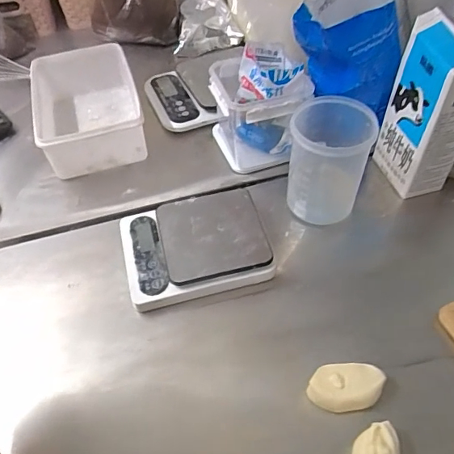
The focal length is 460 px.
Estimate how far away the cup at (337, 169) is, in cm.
57.3
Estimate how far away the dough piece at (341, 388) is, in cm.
46.3
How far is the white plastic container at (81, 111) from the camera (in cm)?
70.5
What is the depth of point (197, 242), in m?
0.546
